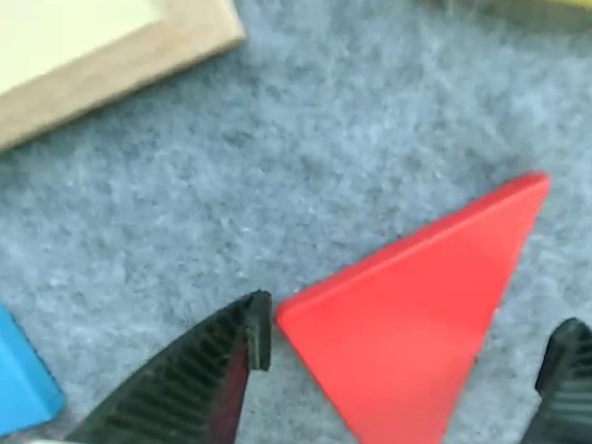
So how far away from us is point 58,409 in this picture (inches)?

Approx. 5.1 in.

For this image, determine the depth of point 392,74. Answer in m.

Approx. 0.104 m.

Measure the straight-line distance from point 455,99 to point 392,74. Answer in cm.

Approx. 1.5 cm.

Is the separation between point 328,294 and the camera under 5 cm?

No.

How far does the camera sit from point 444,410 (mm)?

Approx. 125 mm.

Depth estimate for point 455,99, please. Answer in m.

Approx. 0.105 m.

